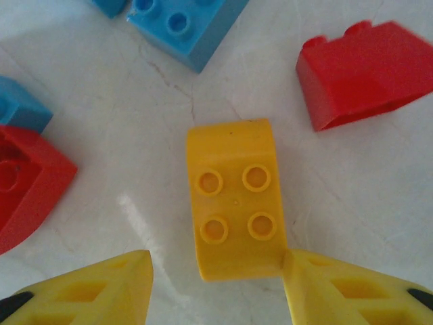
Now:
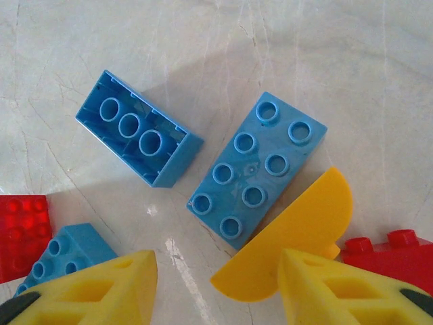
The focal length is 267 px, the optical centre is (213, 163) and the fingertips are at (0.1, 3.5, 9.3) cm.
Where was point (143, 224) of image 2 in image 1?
[81, 71]
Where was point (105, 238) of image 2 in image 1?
[34, 95]
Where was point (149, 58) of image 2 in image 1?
out of view
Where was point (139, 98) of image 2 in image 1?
out of view
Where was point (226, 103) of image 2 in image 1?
out of view
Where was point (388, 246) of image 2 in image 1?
[342, 36]
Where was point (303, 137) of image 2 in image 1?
out of view
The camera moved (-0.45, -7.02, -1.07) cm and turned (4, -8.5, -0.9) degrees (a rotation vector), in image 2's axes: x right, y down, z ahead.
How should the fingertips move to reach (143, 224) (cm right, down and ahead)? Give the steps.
Same point in image 1: (81, 71)
Lens distortion: small
Corrected for the turn = (81, 71) rotated by (-4, 8.5, 0.9) degrees = (131, 94)
Parallax in y = 94 - 224 = -130 px
Pixels from centre = 94 - 163 = -69 px
Depth = (focal length * move down - pixels from centre * move ahead) / parallax = (267 * (-7.02) - (-69) * (-1.07)) / (-130) = (-1874.34 - 73.83) / (-130) = -1948.17 / (-130) = 15.0 cm
Right of the camera = (x - centre x) * depth / focal length = (143 - 213) * 15.0 / 267 = -3.9 cm
Down from the camera = (y - centre y) * depth / focal length = (224 - 163) * 15.0 / 267 = 3.4 cm
From the fingertips = (right, down, depth) - fingertips = (-3.9, 3.4, 15.0) - (0.1, 3.5, 9.3) = (-4.0, -0.1, 5.7) cm
Between the fingers? no
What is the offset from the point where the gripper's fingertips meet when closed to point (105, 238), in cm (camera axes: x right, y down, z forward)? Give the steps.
Same point in image 1: (34, 95)
Lens distortion: small
Corrected for the turn = (34, 95) rotated by (-4, 8.5, 0.9) degrees = (89, 117)
Parallax in y = 117 - 238 = -121 px
Pixels from centre = 117 - 163 = -46 px
Depth = (focal length * move down - pixels from centre * move ahead) / parallax = (267 * (-7.02) - (-46) * (-1.07)) / (-121) = (-1874.34 - 49.22) / (-121) = -1923.56 / (-121) = 15.9 cm
Right of the camera = (x - centre x) * depth / focal length = (105 - 213) * 15.9 / 267 = -6.4 cm
Down from the camera = (y - centre y) * depth / focal length = (238 - 163) * 15.9 / 267 = 4.5 cm
From the fingertips = (right, down, depth) - fingertips = (-6.4, 4.5, 15.9) - (0.1, 3.5, 9.3) = (-6.5, 1.0, 6.6) cm
Between the fingers? no
